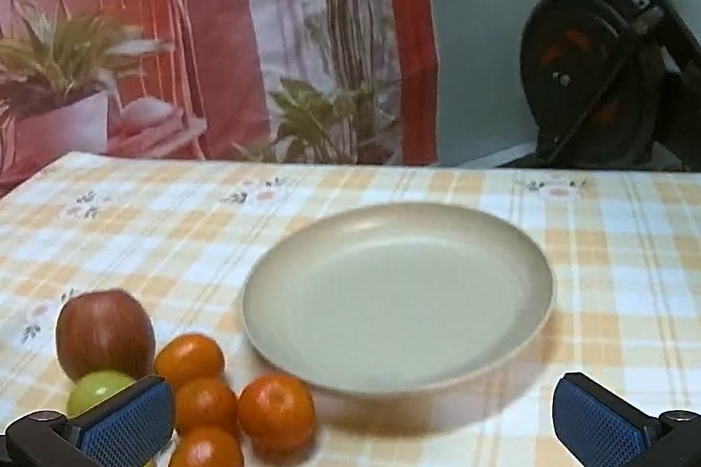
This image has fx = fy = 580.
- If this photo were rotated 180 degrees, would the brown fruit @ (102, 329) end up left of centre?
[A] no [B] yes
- [A]
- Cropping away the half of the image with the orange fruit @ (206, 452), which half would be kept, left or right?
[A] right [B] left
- [A]
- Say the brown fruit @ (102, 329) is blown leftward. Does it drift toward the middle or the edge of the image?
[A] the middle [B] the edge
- [B]
